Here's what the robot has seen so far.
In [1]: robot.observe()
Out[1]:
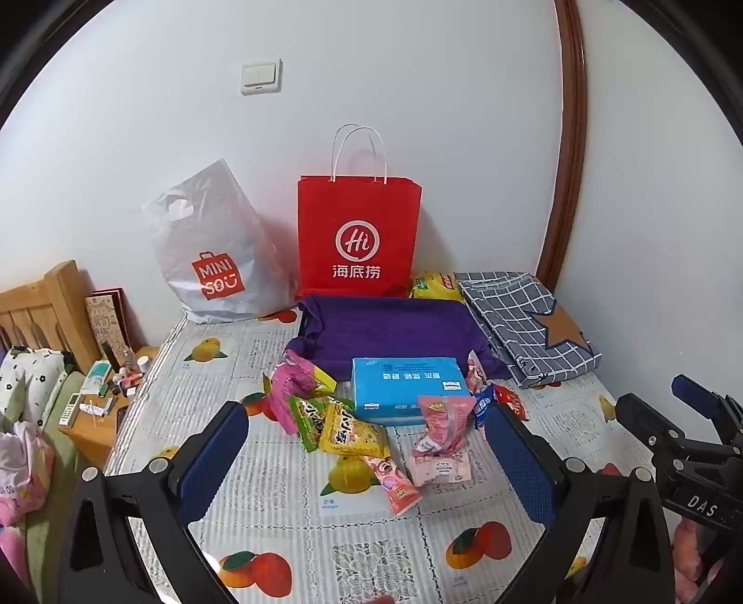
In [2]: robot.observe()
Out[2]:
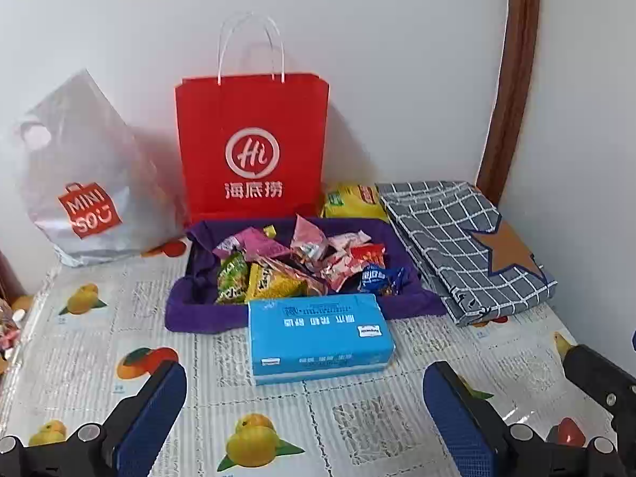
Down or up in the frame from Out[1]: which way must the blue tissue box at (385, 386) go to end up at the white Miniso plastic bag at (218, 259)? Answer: up
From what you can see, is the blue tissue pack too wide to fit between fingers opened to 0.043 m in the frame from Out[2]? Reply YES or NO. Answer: YES
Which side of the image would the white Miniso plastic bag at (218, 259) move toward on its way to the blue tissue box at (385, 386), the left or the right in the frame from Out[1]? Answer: right
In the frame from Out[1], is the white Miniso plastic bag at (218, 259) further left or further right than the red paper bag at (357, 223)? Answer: left
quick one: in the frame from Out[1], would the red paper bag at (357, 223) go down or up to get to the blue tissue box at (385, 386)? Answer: down
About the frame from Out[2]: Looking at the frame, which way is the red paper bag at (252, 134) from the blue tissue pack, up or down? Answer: up
